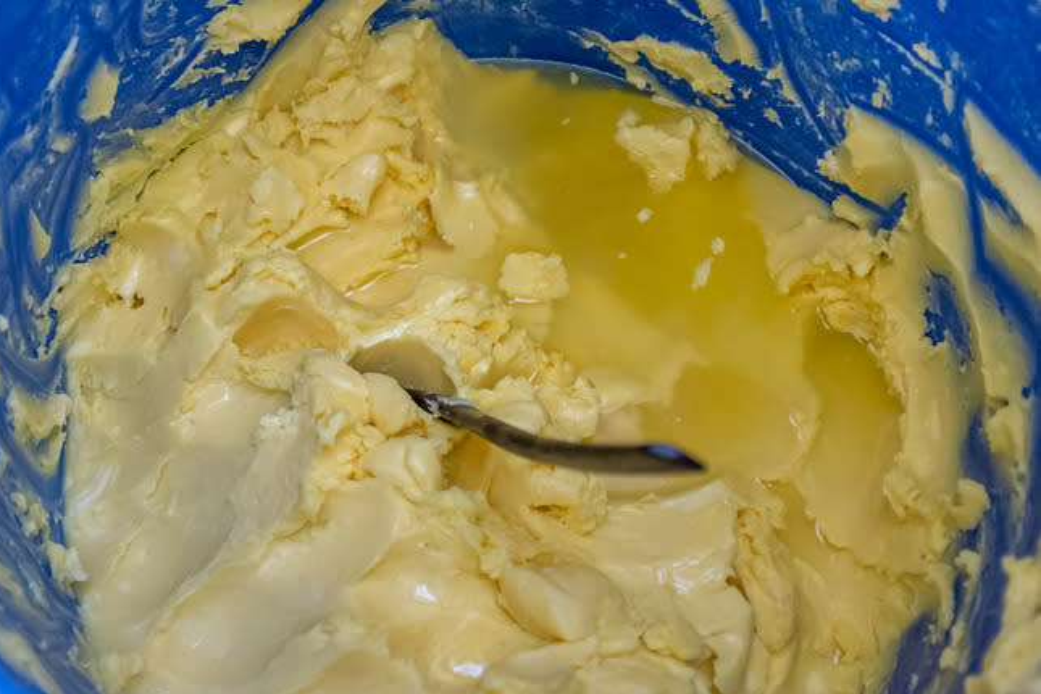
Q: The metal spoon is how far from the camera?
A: 46 centimetres
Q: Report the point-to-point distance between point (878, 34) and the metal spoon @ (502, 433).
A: 23 centimetres
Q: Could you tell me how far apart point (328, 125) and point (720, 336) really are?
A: 20 centimetres
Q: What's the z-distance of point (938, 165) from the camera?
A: 50 centimetres
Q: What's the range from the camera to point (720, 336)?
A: 55 centimetres
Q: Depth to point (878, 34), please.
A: 50 centimetres
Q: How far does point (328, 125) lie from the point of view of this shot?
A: 57 centimetres
